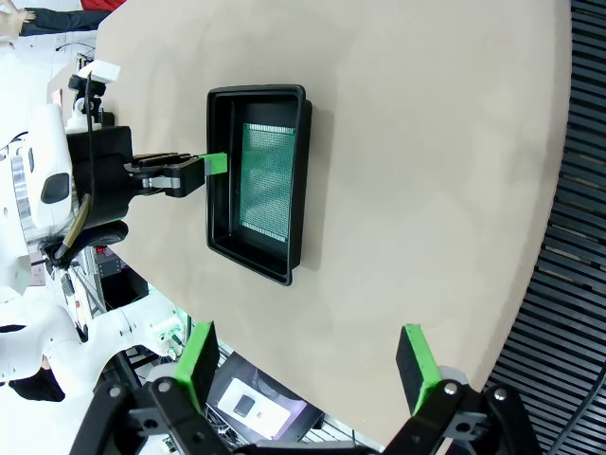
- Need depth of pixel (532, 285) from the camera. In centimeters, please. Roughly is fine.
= 19
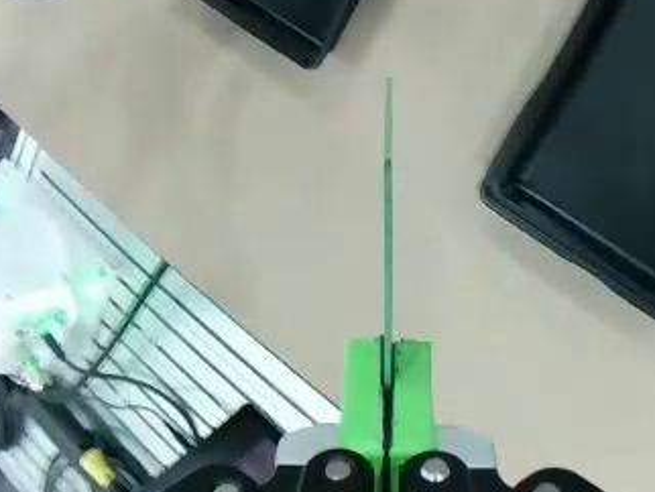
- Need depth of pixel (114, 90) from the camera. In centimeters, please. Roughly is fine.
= 56
